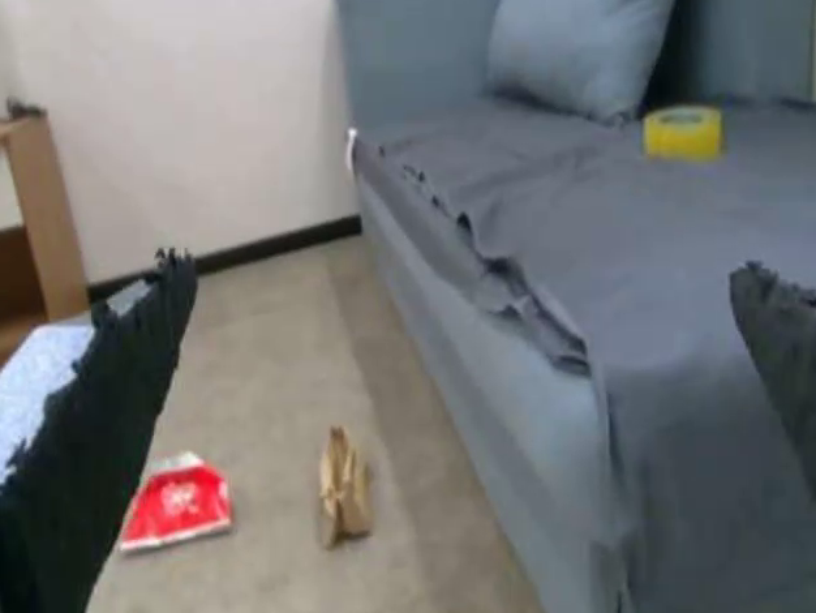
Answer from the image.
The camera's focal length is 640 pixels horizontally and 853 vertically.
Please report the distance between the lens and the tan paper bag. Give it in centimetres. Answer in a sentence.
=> The camera sees the tan paper bag at a depth of 98.2 centimeters.
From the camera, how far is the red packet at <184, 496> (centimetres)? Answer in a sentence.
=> The red packet at <184, 496> appears at a camera distance of 99.0 centimeters.
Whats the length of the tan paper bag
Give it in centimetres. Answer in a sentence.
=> The true length of the tan paper bag, not its pixel size, is 16.3 centimeters.
